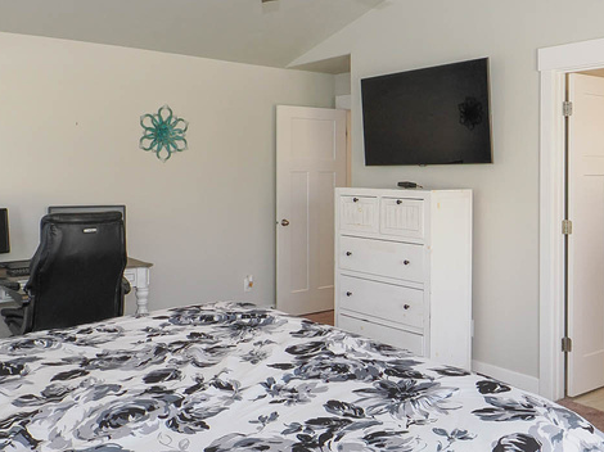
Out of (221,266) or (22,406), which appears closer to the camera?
(22,406)

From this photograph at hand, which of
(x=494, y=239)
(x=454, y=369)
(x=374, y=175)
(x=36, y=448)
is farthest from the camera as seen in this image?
(x=374, y=175)

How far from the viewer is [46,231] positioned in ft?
11.6

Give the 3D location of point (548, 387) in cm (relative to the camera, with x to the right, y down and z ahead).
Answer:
(149, 96, 371)

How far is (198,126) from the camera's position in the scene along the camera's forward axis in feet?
17.7

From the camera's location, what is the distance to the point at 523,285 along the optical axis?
12.6ft

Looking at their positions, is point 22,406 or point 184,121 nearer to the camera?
point 22,406

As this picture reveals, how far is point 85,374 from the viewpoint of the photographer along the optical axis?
2.13 metres

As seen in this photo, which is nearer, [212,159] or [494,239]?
[494,239]

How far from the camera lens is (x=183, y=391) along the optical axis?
1.94 m

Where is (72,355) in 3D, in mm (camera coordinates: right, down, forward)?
(-782, 438, 2340)

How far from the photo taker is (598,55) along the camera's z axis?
3.30 m

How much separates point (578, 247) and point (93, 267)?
2.83 metres

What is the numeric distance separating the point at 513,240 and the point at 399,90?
1397 millimetres

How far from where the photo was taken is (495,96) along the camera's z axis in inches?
154

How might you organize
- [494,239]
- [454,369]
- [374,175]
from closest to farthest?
[454,369] → [494,239] → [374,175]

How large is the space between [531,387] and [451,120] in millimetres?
1784

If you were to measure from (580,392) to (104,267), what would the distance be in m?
2.90

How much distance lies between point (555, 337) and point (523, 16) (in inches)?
78.0

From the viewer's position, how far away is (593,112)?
3683mm

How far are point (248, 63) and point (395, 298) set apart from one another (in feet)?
8.70

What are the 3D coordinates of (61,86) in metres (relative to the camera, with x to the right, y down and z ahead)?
(-1.73, -1.04, 4.75)

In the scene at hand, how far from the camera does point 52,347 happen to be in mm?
2445
